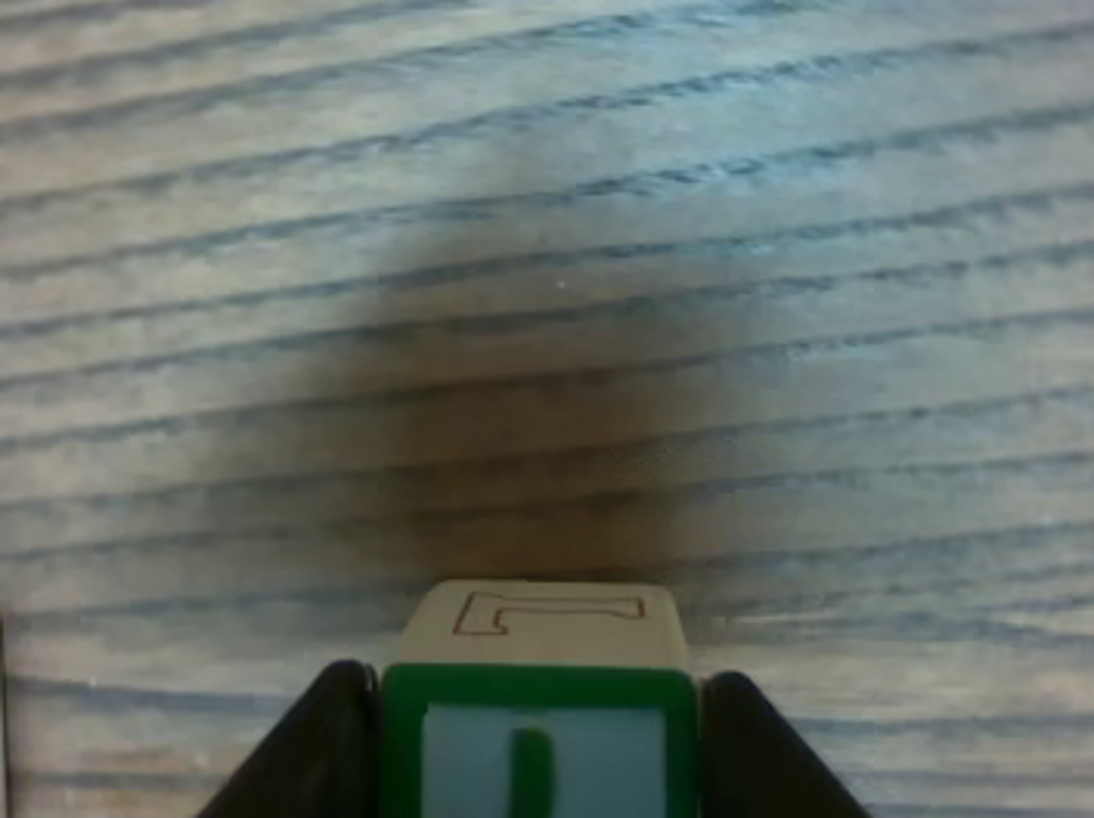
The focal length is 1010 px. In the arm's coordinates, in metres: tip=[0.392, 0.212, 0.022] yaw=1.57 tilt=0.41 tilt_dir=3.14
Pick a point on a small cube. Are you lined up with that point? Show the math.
Small cube: pixel (537, 683)
Going straight down, the gripper lands at: (565, 721)
Offset right in the image ≈ -0.002 m
Offset up in the image ≈ 0.009 m
Image right, in the arm's axes = (cos(yaw), sin(yaw)) = (cos(1.57), sin(1.57)) = (0.001, 1.000)
Image up, in the arm's axes = (-sin(yaw), cos(yaw)) = (-1.000, 0.001)
Move = offset right · image right + offset up · image up = -0.002 · (0.001, 1.000) + 0.009 · (-1.000, 0.001) = (-0.009, -0.002) m
Goal = tip + move = (0.392, 0.212) + (-0.009, -0.002) = (0.383, 0.210) m
Length of the move = √((-0.009)² + (-0.002)²) = 0.009 m
Lined up (within 0.02 m)? 0.009 < 0.02, so yes
